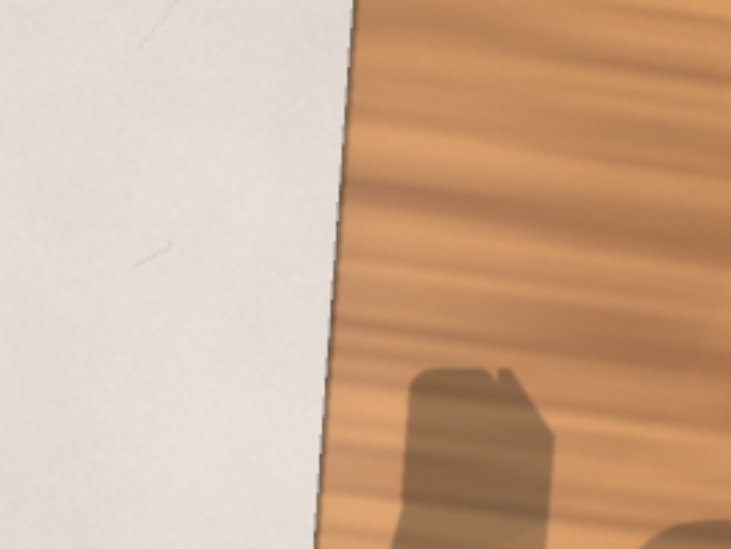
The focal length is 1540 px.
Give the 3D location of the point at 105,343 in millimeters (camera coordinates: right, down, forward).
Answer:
(-30, 8, 183)

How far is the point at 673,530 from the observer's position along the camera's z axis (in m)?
0.18

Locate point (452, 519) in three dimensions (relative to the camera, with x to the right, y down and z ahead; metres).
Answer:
(0.010, 0.030, 0.185)

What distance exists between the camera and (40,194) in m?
0.18

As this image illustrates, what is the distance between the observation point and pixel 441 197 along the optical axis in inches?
7.29

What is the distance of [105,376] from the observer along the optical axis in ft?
0.60

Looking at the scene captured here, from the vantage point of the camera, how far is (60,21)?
18.3cm

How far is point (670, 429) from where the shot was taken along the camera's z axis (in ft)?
0.61

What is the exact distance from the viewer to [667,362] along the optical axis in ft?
0.61

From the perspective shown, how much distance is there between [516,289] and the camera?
185mm

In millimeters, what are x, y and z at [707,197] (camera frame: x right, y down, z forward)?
(41, -9, 185)

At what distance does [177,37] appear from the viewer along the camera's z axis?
183 mm
